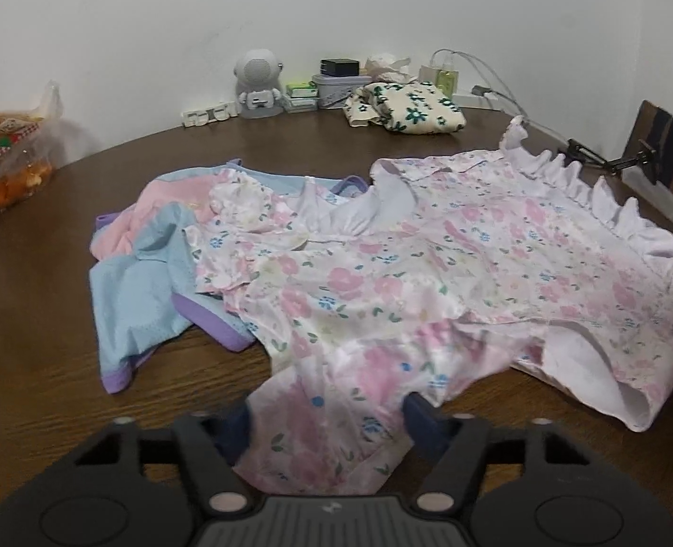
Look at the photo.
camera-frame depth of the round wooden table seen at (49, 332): Its depth is about 8.2 inches.
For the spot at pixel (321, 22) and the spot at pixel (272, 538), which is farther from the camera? The spot at pixel (321, 22).
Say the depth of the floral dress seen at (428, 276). The floral dress seen at (428, 276) sits about 7.9 inches away.
